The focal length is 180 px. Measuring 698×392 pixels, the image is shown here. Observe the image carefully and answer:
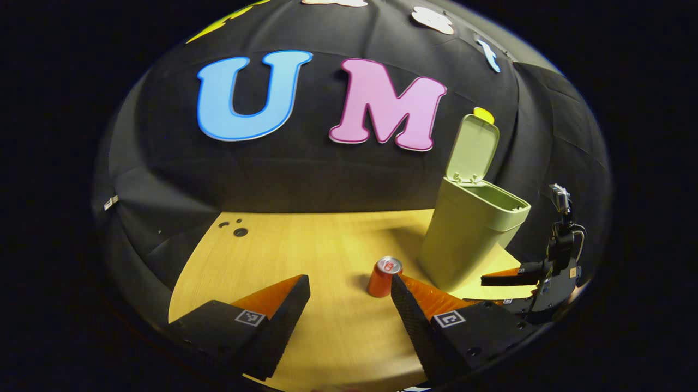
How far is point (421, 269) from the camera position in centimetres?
43.2

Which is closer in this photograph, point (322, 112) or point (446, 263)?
point (446, 263)

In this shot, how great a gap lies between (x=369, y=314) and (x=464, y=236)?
27.1 centimetres

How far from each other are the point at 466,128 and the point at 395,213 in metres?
0.493

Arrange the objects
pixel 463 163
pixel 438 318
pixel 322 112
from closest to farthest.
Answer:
pixel 438 318
pixel 463 163
pixel 322 112

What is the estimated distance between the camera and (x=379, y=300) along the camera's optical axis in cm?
33.9

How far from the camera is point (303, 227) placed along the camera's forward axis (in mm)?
577

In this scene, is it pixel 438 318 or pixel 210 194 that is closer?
pixel 438 318

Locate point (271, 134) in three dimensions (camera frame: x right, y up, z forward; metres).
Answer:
(-0.215, 0.210, 0.420)

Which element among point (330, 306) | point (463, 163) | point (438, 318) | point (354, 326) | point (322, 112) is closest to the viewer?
point (438, 318)

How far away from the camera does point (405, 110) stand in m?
0.445

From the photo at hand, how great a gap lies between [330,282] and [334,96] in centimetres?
55.0

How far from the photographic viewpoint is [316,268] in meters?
0.420

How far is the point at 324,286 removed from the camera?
36.8 cm

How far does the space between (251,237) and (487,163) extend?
798 mm

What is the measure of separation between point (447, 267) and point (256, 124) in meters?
0.632

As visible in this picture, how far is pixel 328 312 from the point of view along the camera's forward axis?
299mm

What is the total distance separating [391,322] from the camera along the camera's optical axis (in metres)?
0.279

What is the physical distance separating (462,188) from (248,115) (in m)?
0.544

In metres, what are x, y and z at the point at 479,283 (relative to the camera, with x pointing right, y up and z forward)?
(0.396, -0.284, 0.358)

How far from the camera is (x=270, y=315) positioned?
7.6 cm

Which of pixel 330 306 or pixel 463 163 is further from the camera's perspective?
pixel 463 163

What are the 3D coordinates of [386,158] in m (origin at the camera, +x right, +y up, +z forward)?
(0.124, 0.158, 0.540)
